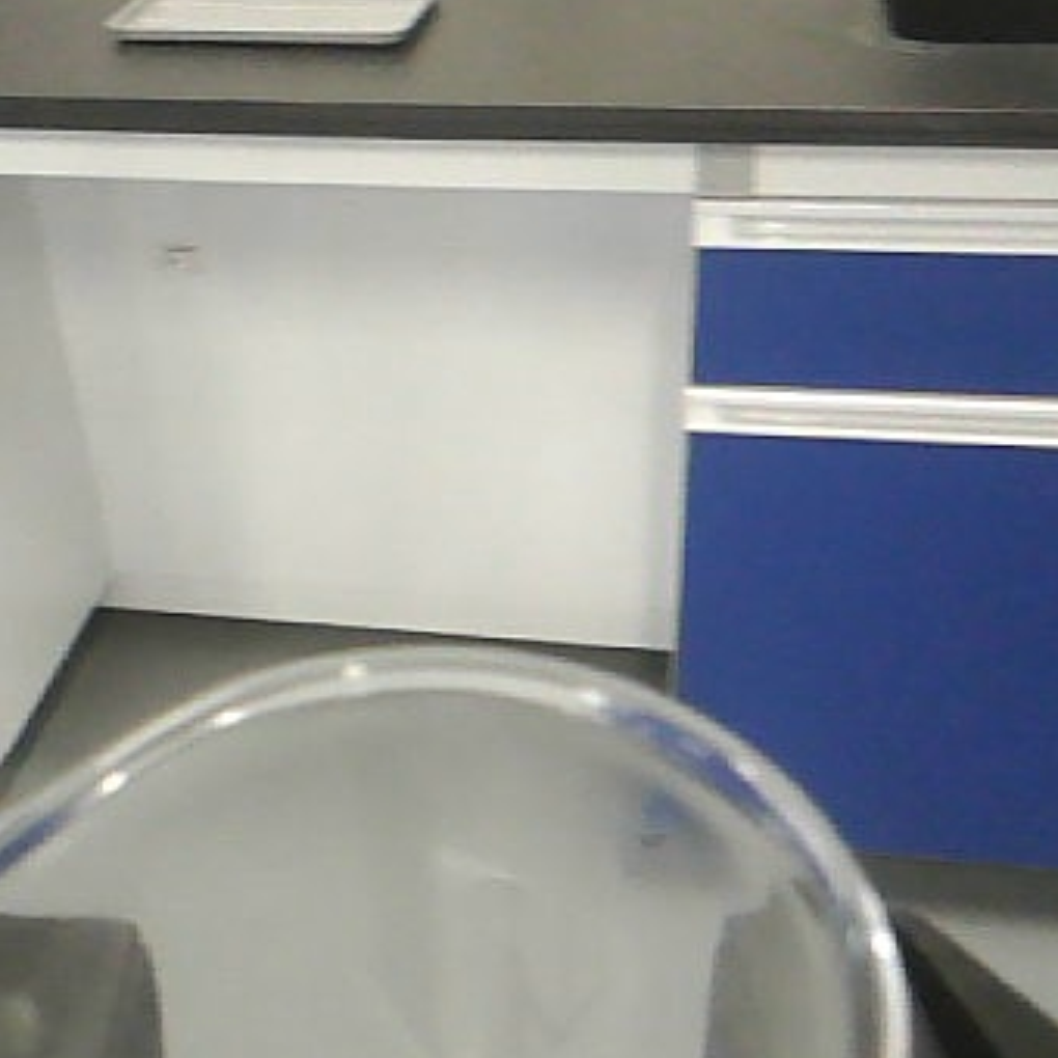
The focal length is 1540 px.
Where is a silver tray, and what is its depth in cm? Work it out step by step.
Position in the image: (182, 7)
Edges: (123, 7), (424, 12)
Span in pixels = √((424 - 123)² + (12 - 7)²) = 301 px
Physical span ≈ 24.6 cm
Distance = focal length · physical span / span in pixels = 1540 · 24.6 / 301 = 125.9 cm
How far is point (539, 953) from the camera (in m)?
0.12
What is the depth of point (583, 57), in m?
1.10
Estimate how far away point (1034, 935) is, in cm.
141.5
